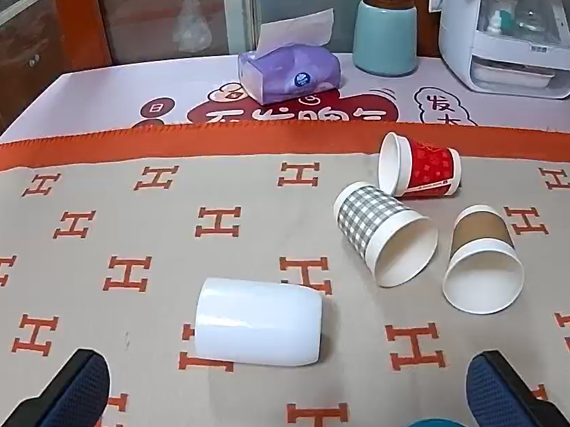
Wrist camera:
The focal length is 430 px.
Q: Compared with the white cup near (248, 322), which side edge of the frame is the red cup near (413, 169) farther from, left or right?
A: left
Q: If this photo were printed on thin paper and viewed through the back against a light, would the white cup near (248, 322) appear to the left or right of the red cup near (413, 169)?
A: right
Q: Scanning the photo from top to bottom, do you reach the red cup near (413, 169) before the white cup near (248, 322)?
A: yes
